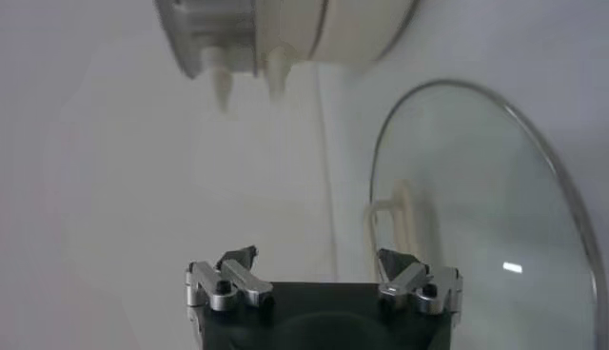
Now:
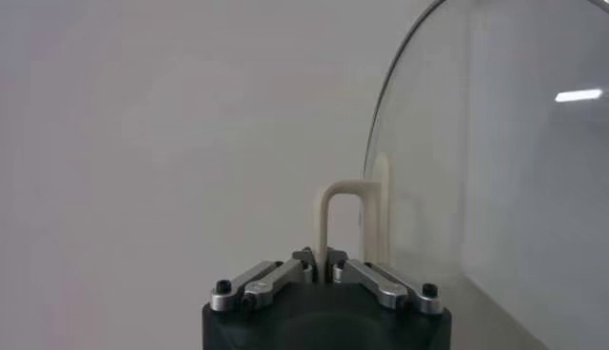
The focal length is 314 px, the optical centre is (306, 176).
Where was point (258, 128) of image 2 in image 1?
[126, 191]
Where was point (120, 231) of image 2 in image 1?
out of view
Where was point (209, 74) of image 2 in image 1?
[71, 143]
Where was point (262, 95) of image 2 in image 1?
[128, 159]
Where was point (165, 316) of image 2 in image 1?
out of view
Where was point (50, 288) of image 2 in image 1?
out of view
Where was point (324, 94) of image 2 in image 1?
[189, 154]
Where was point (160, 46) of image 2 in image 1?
[13, 118]
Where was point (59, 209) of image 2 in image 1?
out of view
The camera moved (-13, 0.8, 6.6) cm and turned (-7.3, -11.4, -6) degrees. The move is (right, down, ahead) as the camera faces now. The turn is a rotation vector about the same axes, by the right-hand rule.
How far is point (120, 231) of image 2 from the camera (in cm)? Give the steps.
Match in image 1: out of view, so can't triangulate
Depth by eye: about 58.2 cm
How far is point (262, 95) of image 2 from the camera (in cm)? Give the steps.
Match in image 1: (128, 159)
Lens distortion: small
Corrected for the turn = (128, 159) rotated by (7.3, 11.4, 6) degrees = (205, 107)
Shift in x = 205 - 262 = -57 px
Pixels from centre = 205 - 306 = -101 px
Depth = (focal length * move right - pixels from centre * move ahead) / shift = (314 * (-13) - (-101) * 6.6) / (-57) = (-4082 - (-666.6)) / (-57) = -3415.4 / (-57) = 59.9 cm
